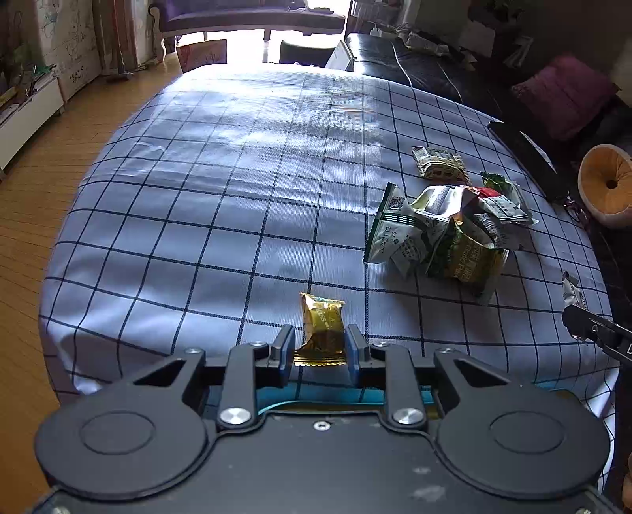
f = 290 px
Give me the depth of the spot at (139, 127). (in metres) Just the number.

0.271

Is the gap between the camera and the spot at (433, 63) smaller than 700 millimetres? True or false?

False

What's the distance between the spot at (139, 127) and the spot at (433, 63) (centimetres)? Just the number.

162.7

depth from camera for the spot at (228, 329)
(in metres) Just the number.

0.178

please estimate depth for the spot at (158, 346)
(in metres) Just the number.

0.161

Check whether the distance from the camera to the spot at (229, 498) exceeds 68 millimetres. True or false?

False

